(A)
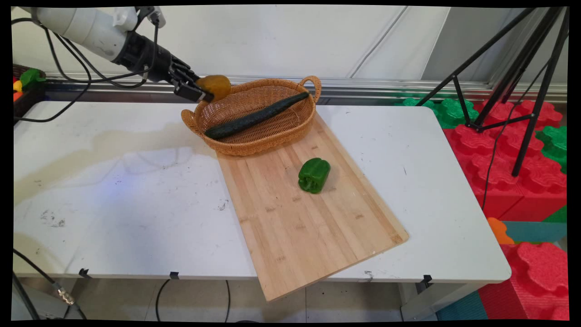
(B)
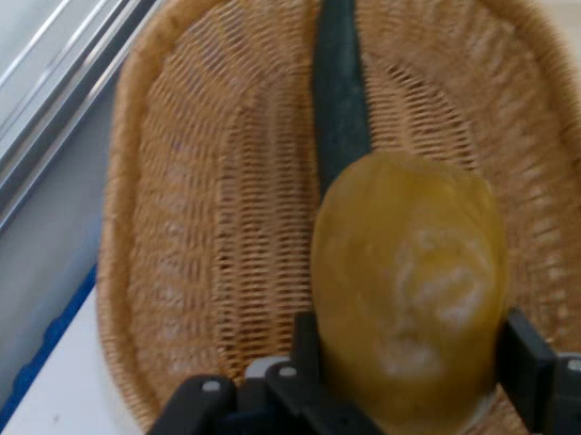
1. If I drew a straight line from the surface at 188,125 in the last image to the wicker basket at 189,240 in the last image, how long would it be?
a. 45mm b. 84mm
b
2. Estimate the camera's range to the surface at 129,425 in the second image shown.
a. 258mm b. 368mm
b
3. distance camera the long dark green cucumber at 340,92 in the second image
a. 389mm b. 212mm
a
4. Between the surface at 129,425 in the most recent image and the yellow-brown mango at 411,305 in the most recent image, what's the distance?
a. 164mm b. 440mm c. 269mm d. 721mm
c
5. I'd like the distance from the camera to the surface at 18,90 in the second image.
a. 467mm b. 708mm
a
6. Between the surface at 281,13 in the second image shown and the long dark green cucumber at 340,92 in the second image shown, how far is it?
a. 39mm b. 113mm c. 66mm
b
